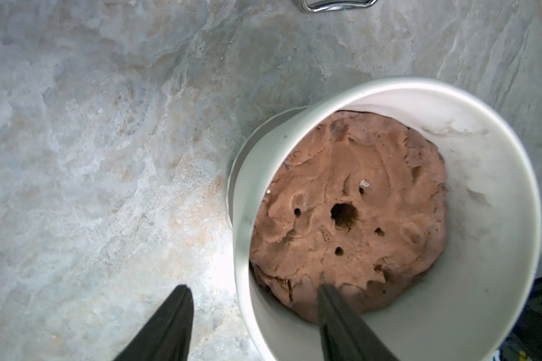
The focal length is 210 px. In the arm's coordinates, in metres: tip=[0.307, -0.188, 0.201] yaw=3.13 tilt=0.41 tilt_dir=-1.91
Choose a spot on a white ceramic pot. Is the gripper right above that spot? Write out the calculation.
White ceramic pot: at (452, 319)
Going straight down, the gripper lands at: (251, 274)
Offset right in the picture: about 0.158 m
Offset up in the picture: about -0.060 m
Picture right, in the arm's axes = (cos(yaw), sin(yaw)) = (cos(3.13), sin(3.13)) = (-1.000, 0.012)
Picture up, in the arm's axes = (-sin(yaw), cos(yaw)) = (-0.012, -1.000)
Move = offset right * picture right + offset up * picture up = 0.158 * (-1.000, 0.012) + (-0.060) * (-0.012, -1.000) = (-0.157, 0.062) m
Target = tip + move = (0.307, -0.188) + (-0.157, 0.062) = (0.150, -0.126) m
Length of the move = sqrt((-0.157)^2 + 0.062^2) = 0.169 m
Lined up (within 0.02 m)? 0.169 >= 0.02, so no
